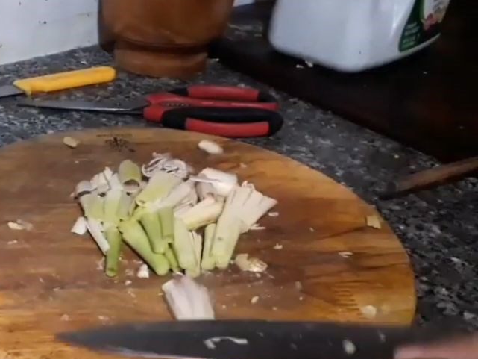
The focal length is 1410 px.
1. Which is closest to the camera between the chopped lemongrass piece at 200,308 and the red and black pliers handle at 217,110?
The chopped lemongrass piece.
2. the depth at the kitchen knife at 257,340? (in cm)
81.0 centimeters.
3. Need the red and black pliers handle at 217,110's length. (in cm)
10.4 centimeters.
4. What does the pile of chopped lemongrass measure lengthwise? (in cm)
12.5 centimeters.
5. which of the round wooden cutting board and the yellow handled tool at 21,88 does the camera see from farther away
The yellow handled tool.
